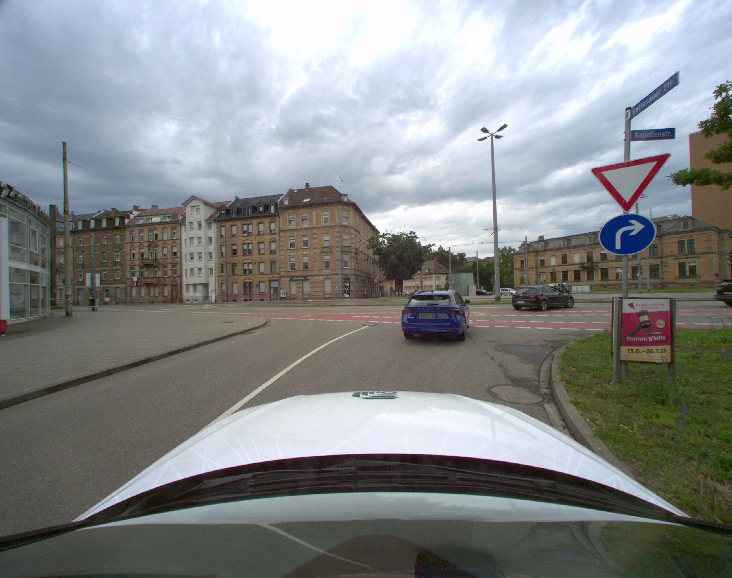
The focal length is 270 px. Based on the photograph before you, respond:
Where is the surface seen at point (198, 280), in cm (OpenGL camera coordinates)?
(-3033, 115, -4808)

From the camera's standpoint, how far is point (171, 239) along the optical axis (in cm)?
5031

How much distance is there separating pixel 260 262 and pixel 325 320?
3619 cm

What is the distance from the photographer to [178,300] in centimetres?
4946

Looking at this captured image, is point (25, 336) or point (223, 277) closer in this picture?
point (25, 336)

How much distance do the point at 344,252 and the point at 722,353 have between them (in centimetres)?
4068

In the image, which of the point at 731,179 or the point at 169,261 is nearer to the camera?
the point at 731,179

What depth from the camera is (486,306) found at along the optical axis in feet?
62.4

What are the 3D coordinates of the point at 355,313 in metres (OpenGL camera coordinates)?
(-0.98, -1.68, -17.84)

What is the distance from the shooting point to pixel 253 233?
4649 centimetres

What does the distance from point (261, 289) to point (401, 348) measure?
44.0 m

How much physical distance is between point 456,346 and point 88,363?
8.43 m

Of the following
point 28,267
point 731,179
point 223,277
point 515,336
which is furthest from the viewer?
point 223,277

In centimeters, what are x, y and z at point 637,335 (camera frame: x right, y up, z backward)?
(625, -112, -642)

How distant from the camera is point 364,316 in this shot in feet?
50.8

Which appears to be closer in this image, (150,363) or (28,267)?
(150,363)

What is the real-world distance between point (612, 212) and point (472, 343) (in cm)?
414

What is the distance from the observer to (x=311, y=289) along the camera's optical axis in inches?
1743

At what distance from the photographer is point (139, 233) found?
171 ft

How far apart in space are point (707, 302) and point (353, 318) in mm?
20958

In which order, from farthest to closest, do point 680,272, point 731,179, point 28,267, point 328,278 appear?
point 680,272
point 328,278
point 28,267
point 731,179

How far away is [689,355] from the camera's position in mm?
4847

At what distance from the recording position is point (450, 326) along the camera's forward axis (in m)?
6.95
